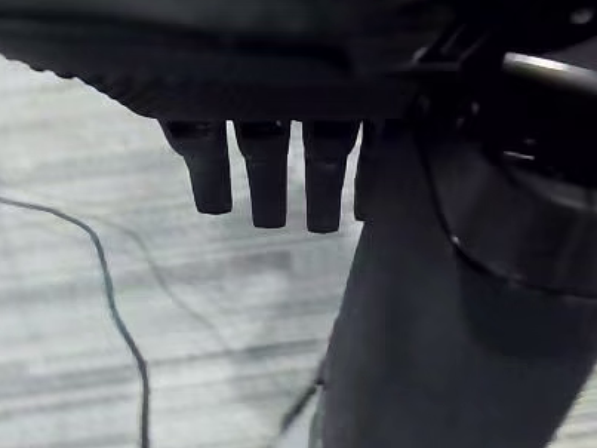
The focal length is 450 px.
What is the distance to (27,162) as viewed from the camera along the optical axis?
29.06 inches

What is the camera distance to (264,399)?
1.964 feet

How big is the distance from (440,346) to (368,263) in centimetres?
1.8

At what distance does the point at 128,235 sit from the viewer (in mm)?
689

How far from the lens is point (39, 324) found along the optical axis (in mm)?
669

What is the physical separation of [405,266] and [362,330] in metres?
0.016

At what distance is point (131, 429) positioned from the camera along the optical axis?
609 mm

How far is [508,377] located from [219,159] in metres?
0.096

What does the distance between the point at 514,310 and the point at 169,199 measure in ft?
2.231

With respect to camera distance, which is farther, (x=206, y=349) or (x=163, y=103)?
(x=206, y=349)

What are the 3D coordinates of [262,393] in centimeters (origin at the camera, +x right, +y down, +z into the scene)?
(-4.8, 23.1, 60.1)

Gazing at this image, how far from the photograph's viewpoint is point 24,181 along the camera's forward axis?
730 millimetres

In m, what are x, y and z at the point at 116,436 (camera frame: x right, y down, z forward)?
(-0.245, 0.288, 0.609)

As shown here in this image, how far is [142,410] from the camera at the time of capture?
0.613 m

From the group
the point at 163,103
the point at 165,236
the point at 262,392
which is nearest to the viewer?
the point at 163,103

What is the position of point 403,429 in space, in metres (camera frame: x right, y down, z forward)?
(0.017, 0.034, 0.070)

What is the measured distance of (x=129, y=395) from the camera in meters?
0.622

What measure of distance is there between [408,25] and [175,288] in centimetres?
64.1

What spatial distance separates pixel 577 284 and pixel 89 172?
0.765m

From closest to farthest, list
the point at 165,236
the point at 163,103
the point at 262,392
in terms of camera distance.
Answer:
the point at 163,103 → the point at 262,392 → the point at 165,236

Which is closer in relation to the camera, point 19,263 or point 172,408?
point 172,408

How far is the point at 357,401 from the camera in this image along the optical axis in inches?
2.89

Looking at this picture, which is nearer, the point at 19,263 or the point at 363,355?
the point at 363,355
